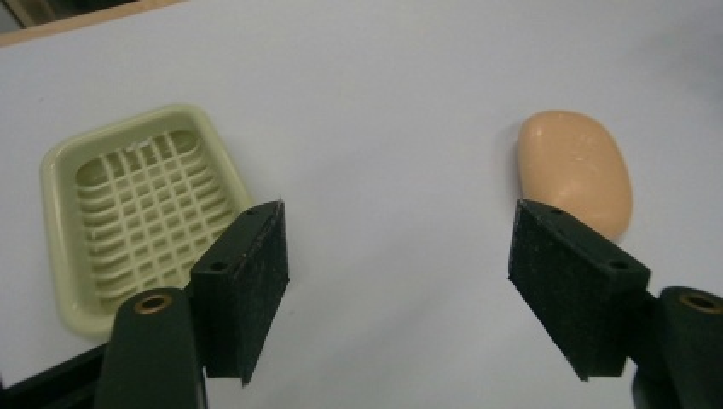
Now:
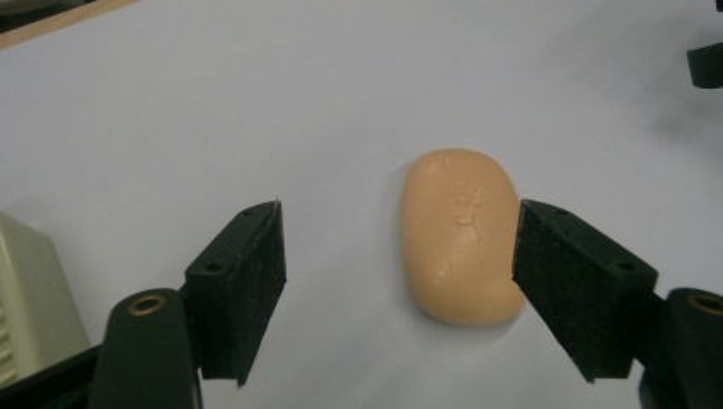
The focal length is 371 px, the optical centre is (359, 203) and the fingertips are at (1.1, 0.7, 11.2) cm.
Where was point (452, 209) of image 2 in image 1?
[568, 150]
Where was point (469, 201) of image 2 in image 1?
[583, 146]
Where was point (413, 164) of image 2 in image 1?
[528, 119]
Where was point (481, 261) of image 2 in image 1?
[597, 188]
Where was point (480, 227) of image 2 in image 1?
[593, 164]
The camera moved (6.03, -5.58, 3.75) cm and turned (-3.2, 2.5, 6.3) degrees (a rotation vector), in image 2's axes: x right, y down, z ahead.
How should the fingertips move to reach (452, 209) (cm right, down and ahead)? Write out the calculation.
Same point in image 1: (568, 150)
Lens distortion: small
With the camera's turn undone = (568, 150) rotated by (3.2, -2.5, -6.3) degrees = (541, 109)
Disparity in y = 109 - 209 = -100 px
Pixels from centre = 109 - 203 = -94 px
Depth = (focal length * move down - pixels from centre * move ahead) / disparity = (371 * (-5.58) - (-94) * 3.75) / (-100) = (-2070.18 - (-352.5)) / (-100) = -1717.68 / (-100) = 17.2 cm
Right of the camera = (x - centre x) * depth / focal length = (452 - 359) * 17.2 / 371 = 4.3 cm
Down from the camera = (y - centre y) * depth / focal length = (209 - 203) * 17.2 / 371 = 0.3 cm
Offset = (right, down, depth) - fingertips = (4.3, 0.3, 17.2) - (1.1, 0.7, 11.2) = (3.2, -0.4, 6.0) cm
Between the fingers? no
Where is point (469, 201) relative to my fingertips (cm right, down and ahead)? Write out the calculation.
Same point in image 1: (583, 146)
Lens distortion: small
With the camera's turn undone = (583, 146) rotated by (3.2, -2.5, -6.3) degrees = (555, 103)
Disparity in y = 103 - 201 = -98 px
Pixels from centre = 103 - 203 = -100 px
Depth = (focal length * move down - pixels from centre * move ahead) / disparity = (371 * (-5.58) - (-100) * 3.75) / (-98) = (-2070.18 - (-375)) / (-98) = -1695.18 / (-98) = 17.3 cm
Right of the camera = (x - centre x) * depth / focal length = (469 - 359) * 17.3 / 371 = 5.1 cm
Down from the camera = (y - centre y) * depth / focal length = (201 - 203) * 17.3 / 371 = -0.1 cm
Offset = (right, down, depth) - fingertips = (5.1, -0.1, 17.3) - (1.1, 0.7, 11.2) = (4.0, -0.8, 6.1) cm
Between the fingers? no
